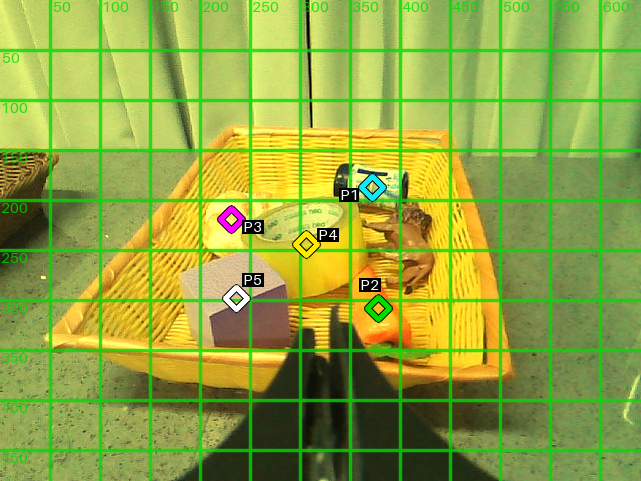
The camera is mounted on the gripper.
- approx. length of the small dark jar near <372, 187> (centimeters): 8
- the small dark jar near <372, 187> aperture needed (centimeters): 4
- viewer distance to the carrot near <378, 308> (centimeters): 36
